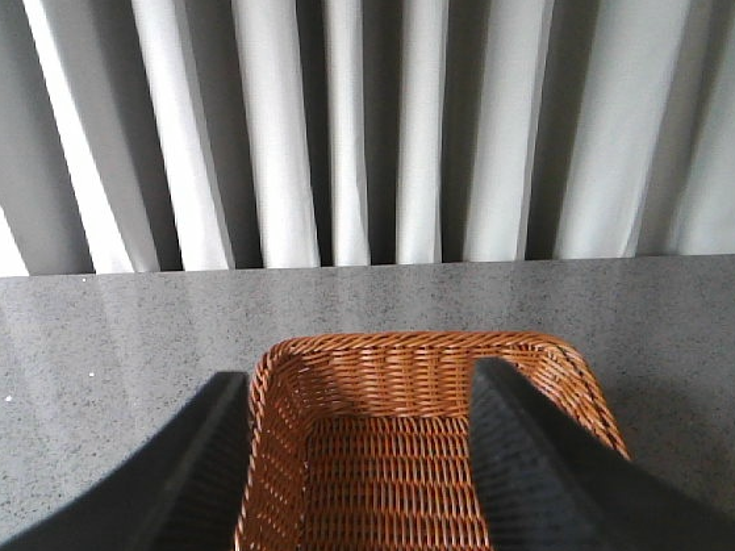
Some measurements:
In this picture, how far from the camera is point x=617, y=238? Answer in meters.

0.701 meters.

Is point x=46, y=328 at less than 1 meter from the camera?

Yep.

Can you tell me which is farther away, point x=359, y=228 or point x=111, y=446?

Point x=359, y=228.

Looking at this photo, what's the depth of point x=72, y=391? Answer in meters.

0.562 meters.

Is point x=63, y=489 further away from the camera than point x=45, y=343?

Nope.

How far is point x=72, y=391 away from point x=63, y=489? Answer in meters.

0.105 meters.

